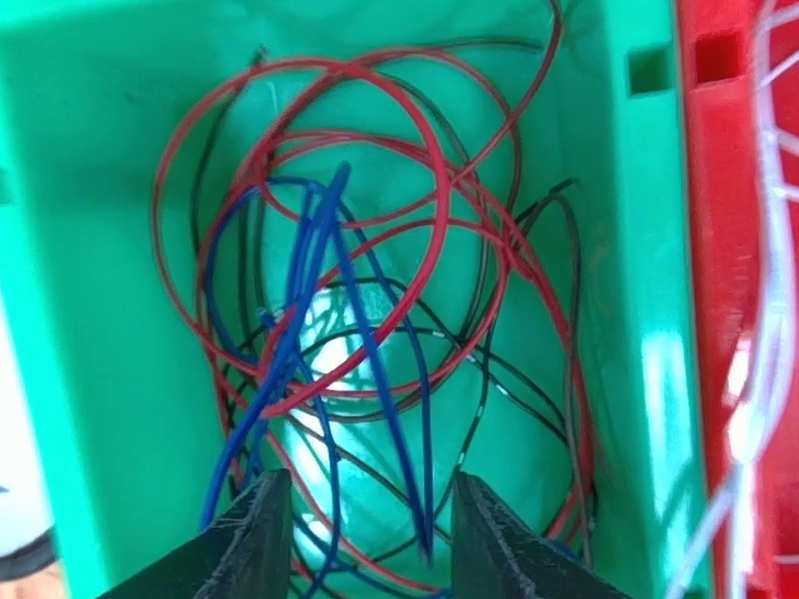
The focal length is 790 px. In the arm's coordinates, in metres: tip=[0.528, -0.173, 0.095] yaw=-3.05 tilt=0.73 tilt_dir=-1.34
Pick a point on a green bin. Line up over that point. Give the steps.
Green bin: pixel (92, 40)
Where the gripper would land: (402, 431)
Gap right in the picture ≈ -0.051 m
Gap up in the picture ≈ 0.083 m
Picture right, in the arm's axes = (cos(yaw), sin(yaw)) = (cos(-3.05), sin(-3.05)) = (-0.996, -0.091)
Picture up, in the arm's axes = (-sin(yaw), cos(yaw)) = (0.091, -0.996)
Move = gap right · picture right + gap up · picture up = -0.051 · (-0.996, -0.091) + 0.083 · (0.091, -0.996) = (0.058, -0.078) m
Target = tip + move = (0.528, -0.173) + (0.058, -0.078) = (0.586, -0.251) m
Distance to move = √(0.058² + (-0.078)²) = 0.097 m
Lined up already (within 0.02 m)? 0.097 ≥ 0.02, so no
